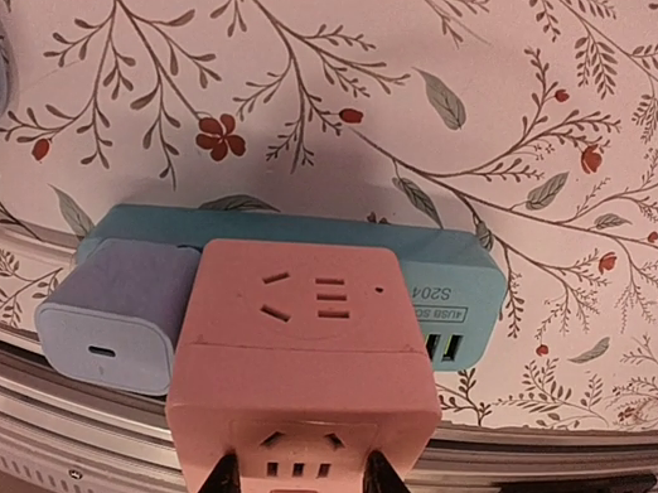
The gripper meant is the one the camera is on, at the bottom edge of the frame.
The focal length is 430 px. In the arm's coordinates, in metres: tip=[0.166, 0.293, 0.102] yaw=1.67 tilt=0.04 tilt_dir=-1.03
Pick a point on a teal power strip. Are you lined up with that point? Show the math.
Teal power strip: at (458, 285)
Spot straight below the gripper: (300, 472)
Offset right in the picture ~ 0.055 m
Offset up in the picture ~ 0.014 m
Picture right, in the arm's axes = (cos(yaw), sin(yaw)) = (cos(1.67), sin(1.67)) = (-0.099, 0.995)
Picture up, in the arm's axes = (-sin(yaw), cos(yaw)) = (-0.995, -0.099)
Move = offset right * picture right + offset up * picture up = 0.055 * (-0.099, 0.995) + 0.014 * (-0.995, -0.099) = (-0.019, 0.053) m
Target = tip + move = (0.166, 0.293) + (-0.019, 0.053) = (0.147, 0.346) m
Distance to move = sqrt((-0.019)**2 + 0.053**2) = 0.056 m
Lined up (within 0.02 m)? 0.056 >= 0.02, so no
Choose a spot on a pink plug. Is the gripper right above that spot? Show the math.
Pink plug: at (303, 373)
Spot straight below the gripper: (300, 472)
Offset right in the picture ~ 0.001 m
Offset up in the picture ~ 0.027 m
Picture right, in the arm's axes = (cos(yaw), sin(yaw)) = (cos(1.67), sin(1.67)) = (-0.099, 0.995)
Picture up, in the arm's axes = (-sin(yaw), cos(yaw)) = (-0.995, -0.099)
Move = offset right * picture right + offset up * picture up = 0.001 * (-0.099, 0.995) + 0.027 * (-0.995, -0.099) = (-0.027, -0.002) m
Target = tip + move = (0.166, 0.293) + (-0.027, -0.002) = (0.139, 0.291) m
Distance to move = sqrt((-0.027)**2 + (-0.002)**2) = 0.027 m
Lined up (within 0.02 m)? 0.027 >= 0.02, so no
